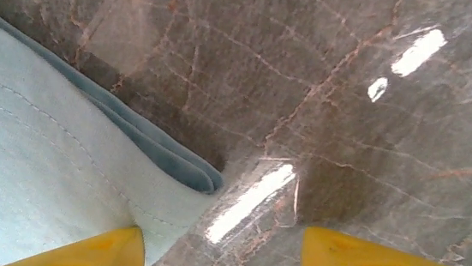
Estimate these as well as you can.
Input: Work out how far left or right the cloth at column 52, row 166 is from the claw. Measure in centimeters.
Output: 4.6cm to the left.
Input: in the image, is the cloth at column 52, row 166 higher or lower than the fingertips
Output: Higher.
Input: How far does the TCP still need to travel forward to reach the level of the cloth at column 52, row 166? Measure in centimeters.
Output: 0.7cm.
